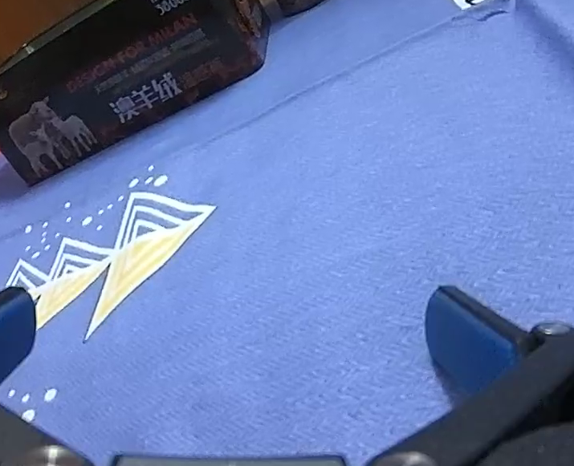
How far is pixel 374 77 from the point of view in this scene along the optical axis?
0.265m

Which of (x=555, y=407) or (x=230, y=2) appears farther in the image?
(x=230, y=2)

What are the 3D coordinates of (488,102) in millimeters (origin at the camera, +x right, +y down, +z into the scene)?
(74, -46, 204)

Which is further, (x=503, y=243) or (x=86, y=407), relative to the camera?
(x=86, y=407)

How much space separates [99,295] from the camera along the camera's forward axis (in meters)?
0.244

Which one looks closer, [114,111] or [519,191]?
[519,191]

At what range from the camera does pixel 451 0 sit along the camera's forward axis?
28.5 cm

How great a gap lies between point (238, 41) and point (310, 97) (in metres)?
0.075

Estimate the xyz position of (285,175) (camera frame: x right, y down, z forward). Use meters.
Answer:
(-0.001, -0.023, 0.242)

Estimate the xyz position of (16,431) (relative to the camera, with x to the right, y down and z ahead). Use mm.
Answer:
(-32, 25, 65)

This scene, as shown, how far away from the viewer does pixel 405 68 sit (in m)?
0.256

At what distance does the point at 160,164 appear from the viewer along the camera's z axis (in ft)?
1.036

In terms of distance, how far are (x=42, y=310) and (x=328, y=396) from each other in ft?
0.537

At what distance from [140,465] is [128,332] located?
159 mm

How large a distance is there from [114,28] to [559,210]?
268 mm

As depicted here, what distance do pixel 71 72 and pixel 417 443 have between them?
12.96 inches

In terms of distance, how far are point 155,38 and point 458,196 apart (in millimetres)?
218

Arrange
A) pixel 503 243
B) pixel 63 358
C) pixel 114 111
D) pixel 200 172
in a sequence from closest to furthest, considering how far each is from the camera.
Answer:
pixel 503 243 → pixel 63 358 → pixel 200 172 → pixel 114 111

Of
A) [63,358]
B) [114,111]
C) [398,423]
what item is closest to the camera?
[398,423]

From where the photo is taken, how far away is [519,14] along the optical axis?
0.236 metres

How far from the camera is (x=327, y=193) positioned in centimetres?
21.7

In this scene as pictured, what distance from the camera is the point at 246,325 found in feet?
0.610

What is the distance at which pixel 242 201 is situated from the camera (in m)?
0.244
